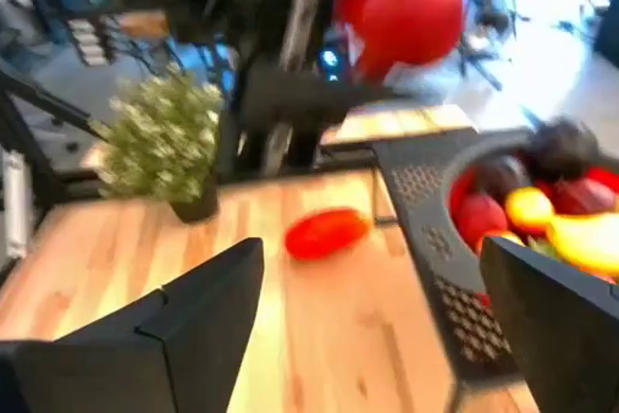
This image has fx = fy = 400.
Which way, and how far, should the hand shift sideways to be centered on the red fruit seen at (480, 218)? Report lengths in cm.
8.8 cm right or so.

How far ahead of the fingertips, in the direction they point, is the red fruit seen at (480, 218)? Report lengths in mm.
165 mm.

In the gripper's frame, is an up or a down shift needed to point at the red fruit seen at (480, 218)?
Shift down.

